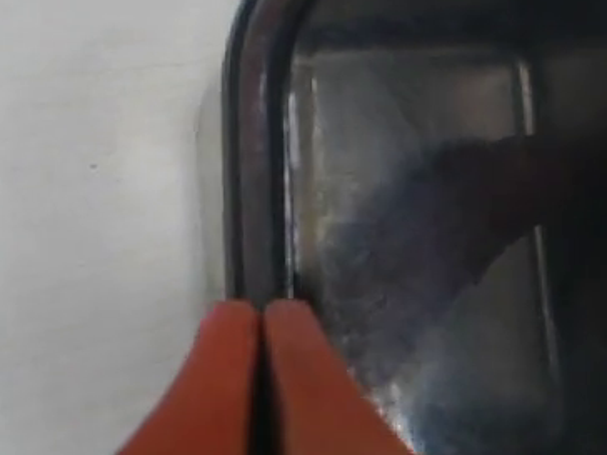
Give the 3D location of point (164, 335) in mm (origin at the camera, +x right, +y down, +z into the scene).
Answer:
(-36, 28, 214)

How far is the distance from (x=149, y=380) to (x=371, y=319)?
0.060m

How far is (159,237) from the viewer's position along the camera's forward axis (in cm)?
21.3

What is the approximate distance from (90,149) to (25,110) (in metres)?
0.019

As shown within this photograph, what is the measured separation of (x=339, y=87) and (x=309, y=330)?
0.127 meters

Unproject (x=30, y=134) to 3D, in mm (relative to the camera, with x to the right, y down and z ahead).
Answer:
(-68, -23, 200)

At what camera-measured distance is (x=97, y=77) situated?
0.676ft

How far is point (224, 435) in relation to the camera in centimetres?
8.3

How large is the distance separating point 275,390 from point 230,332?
0.045 ft

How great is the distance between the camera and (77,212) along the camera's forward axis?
0.671ft

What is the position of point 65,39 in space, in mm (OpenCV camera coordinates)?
(-60, -48, 203)

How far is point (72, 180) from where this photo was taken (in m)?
0.204

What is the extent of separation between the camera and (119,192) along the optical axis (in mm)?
209

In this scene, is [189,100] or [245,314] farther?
[189,100]

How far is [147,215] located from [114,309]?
2.5 centimetres

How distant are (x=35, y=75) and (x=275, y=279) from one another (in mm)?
95

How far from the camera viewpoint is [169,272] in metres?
0.214

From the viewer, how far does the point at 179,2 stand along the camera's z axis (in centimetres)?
21.4

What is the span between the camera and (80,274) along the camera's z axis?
0.674 ft
